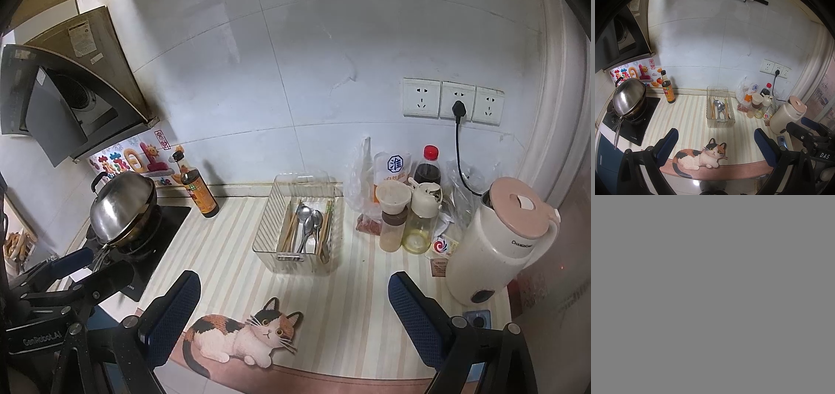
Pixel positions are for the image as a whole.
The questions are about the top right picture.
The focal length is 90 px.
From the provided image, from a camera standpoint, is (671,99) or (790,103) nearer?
(790,103)

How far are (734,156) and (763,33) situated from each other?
2.208ft

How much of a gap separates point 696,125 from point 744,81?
1.340 ft

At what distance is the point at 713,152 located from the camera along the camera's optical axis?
416 mm

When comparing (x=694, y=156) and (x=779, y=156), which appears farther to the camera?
(x=694, y=156)

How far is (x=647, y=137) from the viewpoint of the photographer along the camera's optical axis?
16.06 inches

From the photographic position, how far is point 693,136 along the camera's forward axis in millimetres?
465

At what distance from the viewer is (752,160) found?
1.271 ft

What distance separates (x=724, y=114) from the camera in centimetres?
58.2

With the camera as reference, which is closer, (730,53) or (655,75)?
(730,53)

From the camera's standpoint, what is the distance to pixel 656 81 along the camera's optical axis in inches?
23.70

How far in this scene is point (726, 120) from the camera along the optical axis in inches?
17.58

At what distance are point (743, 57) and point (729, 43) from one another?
0.12m

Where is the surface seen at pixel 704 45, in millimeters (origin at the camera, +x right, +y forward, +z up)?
(-61, 429, 303)

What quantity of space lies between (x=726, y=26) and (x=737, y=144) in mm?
619

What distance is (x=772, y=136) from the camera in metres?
0.49

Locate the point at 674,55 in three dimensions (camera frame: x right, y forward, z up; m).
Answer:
(-0.243, 0.460, 0.278)
